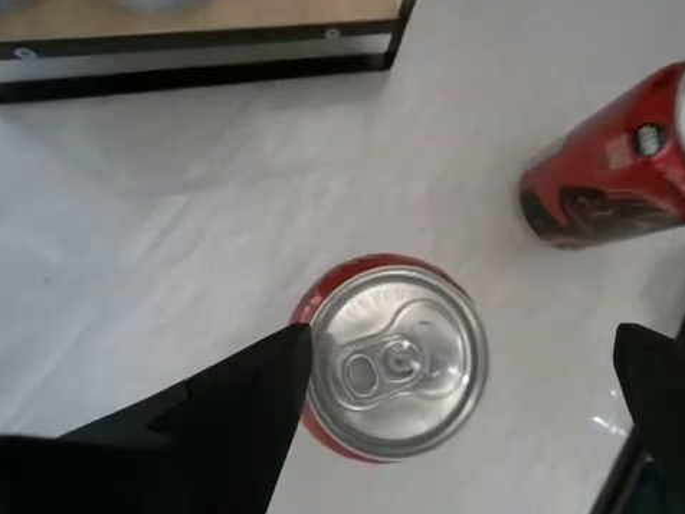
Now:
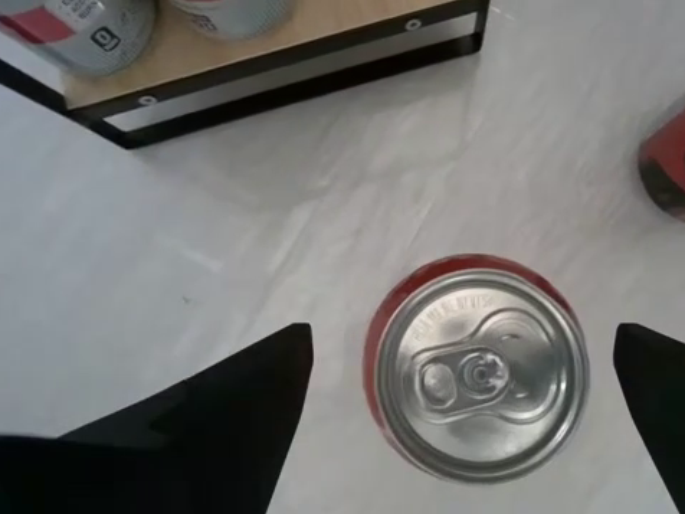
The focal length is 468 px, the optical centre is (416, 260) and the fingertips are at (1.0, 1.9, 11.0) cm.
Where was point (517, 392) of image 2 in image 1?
[431, 372]
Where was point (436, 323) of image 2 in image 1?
[357, 317]
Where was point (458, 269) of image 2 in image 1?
[375, 266]
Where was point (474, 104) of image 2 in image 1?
[378, 118]
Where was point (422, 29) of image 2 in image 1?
[339, 39]
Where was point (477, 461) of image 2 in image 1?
[396, 438]
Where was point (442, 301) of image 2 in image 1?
[361, 296]
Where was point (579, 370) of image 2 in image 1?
[481, 354]
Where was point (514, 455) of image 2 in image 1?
[429, 430]
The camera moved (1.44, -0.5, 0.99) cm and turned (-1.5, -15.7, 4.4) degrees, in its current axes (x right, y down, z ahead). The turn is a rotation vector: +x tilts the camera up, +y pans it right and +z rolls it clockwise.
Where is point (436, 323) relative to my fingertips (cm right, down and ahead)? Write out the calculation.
In image 1: (357, 317)
Lens distortion: small
Without the rotation = (357, 317) rotated by (1.5, 15.7, -4.4) degrees = (490, 304)
Parallax in x = 490 - 436 = 54 px
Pixels from centre = 490 - 416 = 74 px
Depth = (focal length * move right - pixels from centre * move ahead) / parallax = (468 * 1.44 - 74 * 0.99) / 54 = (673.92 - 73.26) / 54 = 600.66 / 54 = 11.1 cm
Right of the camera = (x - centre x) * depth / focal length = (436 - 416) * 11.1 / 468 = 0.5 cm
Down from the camera = (y - centre y) * depth / focal length = (323 - 260) * 11.1 / 468 = 1.5 cm
From the fingertips = (right, down, depth) - fingertips = (0.5, 1.5, 11.1) - (1.0, 1.9, 11.0) = (-0.5, -0.4, 0.1) cm
Between the fingers? yes
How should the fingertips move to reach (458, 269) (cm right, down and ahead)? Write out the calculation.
In image 1: (375, 266)
Lens distortion: small
Without the rotation = (375, 266) rotated by (1.5, 15.7, -4.4) degrees = (504, 252)
Parallax in x = 504 - 458 = 46 px
Pixels from centre = 504 - 416 = 88 px
Depth = (focal length * move right - pixels from centre * move ahead) / parallax = (468 * 1.44 - 88 * 0.99) / 46 = (673.92 - 87.12) / 46 = 586.8 / 46 = 12.8 cm
Right of the camera = (x - centre x) * depth / focal length = (458 - 416) * 12.8 / 468 = 1.1 cm
Down from the camera = (y - centre y) * depth / focal length = (269 - 260) * 12.8 / 468 = 0.2 cm
From the fingertips = (right, down, depth) - fingertips = (1.1, 0.2, 12.8) - (1.0, 1.9, 11.0) = (0.1, -1.7, 1.8) cm
Between the fingers? no
